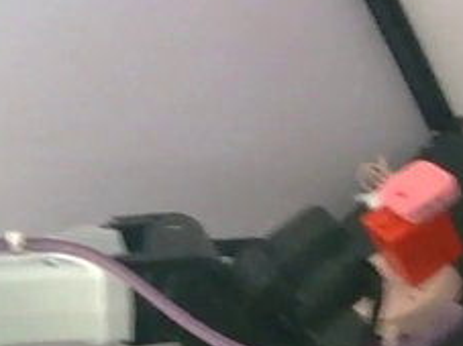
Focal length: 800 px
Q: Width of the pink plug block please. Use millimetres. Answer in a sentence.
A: The width across the pink plug block works out to 65 mm.
